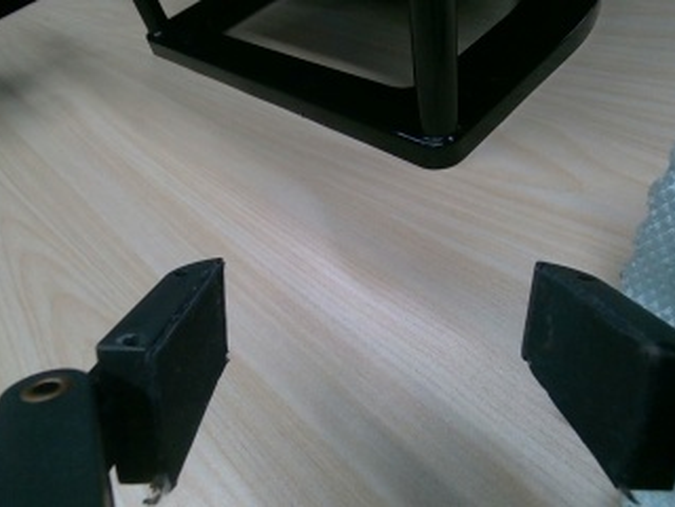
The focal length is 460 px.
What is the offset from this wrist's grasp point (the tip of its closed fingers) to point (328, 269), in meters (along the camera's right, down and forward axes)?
(-0.011, 0.000, 0.065)

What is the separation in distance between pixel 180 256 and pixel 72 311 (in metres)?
0.050

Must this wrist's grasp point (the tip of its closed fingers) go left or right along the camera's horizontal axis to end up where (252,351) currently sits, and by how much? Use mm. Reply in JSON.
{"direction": "left", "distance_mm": 37}

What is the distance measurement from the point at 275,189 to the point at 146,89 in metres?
0.159

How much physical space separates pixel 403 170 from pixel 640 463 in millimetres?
151

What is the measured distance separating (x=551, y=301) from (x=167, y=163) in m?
0.213

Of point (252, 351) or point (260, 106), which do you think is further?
point (260, 106)

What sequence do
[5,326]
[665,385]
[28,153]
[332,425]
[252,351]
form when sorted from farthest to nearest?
[28,153] > [5,326] > [252,351] > [332,425] > [665,385]

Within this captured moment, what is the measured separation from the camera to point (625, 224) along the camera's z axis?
0.161m

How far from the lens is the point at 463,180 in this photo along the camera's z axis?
0.191 metres

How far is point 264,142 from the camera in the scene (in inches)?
9.36

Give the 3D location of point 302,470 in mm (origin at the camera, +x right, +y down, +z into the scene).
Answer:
(-10, 63, 133)

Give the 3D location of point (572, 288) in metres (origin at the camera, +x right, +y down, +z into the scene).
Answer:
(0.043, 0.006, 0.085)

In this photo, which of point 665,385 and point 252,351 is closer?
point 665,385

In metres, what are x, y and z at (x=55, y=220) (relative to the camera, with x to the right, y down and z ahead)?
(-0.147, -0.017, 0.236)

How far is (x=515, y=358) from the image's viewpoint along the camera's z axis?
140 mm

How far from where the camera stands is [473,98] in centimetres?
20.6

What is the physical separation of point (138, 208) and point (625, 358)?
0.710ft

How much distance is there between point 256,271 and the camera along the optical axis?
18.4cm

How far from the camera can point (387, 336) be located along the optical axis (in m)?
0.154

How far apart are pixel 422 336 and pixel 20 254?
202 millimetres

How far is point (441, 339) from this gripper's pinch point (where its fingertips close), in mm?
50

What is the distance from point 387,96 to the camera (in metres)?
0.219

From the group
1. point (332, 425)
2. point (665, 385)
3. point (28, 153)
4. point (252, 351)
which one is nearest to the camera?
point (665, 385)

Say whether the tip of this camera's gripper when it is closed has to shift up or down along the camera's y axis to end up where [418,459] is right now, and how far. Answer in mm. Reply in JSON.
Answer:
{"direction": "down", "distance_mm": 51}

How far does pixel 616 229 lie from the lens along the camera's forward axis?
161 mm

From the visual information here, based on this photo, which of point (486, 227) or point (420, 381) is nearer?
point (420, 381)
